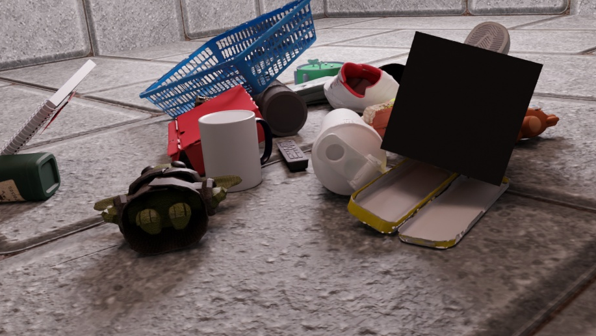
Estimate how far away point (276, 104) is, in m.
1.125
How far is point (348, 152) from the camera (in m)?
0.770
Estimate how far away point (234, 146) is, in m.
0.804
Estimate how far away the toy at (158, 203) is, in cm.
68.7
